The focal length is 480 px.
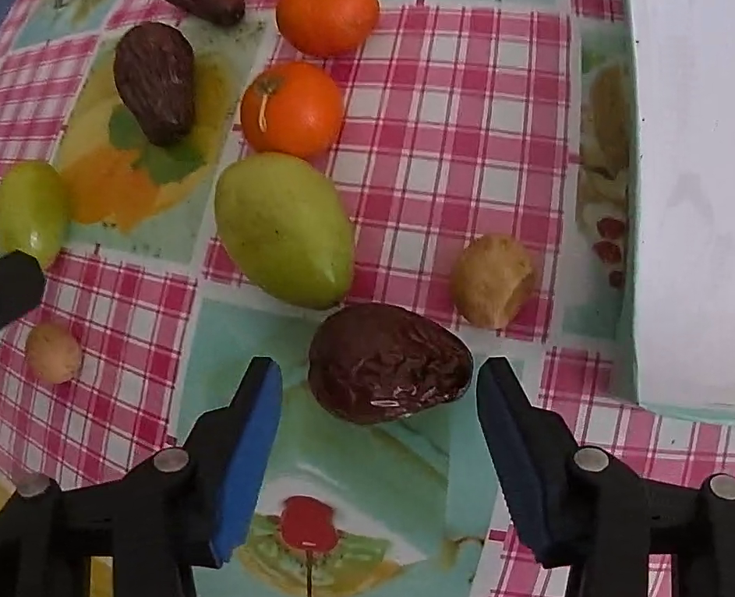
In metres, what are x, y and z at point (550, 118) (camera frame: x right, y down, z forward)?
(0.064, -0.061, 0.149)

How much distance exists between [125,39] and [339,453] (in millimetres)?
188

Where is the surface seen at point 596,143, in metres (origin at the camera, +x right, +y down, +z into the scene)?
(0.079, -0.052, 0.144)

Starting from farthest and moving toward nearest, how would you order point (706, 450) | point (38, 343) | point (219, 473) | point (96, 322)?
point (96, 322) > point (38, 343) > point (706, 450) > point (219, 473)

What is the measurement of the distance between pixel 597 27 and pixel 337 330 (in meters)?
0.149

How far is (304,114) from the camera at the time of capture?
0.144 metres

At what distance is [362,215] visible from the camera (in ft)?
0.529

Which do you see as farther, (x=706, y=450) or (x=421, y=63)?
(x=421, y=63)

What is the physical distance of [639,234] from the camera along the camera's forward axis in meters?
0.108

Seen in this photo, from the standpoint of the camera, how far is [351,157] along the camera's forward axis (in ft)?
0.542

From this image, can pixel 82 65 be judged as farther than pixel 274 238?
Yes

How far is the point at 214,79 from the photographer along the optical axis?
18.7 centimetres

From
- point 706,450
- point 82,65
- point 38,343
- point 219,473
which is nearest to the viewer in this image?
point 219,473

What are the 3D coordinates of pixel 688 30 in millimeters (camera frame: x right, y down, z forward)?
(126, -101, 134)

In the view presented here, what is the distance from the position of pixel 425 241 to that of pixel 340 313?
0.041 meters

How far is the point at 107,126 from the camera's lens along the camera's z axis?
0.201 metres

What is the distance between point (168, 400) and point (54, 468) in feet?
0.258

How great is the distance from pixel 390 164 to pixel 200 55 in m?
0.112

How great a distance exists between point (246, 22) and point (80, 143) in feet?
0.345

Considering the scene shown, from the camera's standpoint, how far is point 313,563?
14.5 cm

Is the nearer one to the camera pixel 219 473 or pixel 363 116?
pixel 219 473

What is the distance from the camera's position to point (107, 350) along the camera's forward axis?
0.179 metres

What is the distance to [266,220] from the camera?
131 millimetres
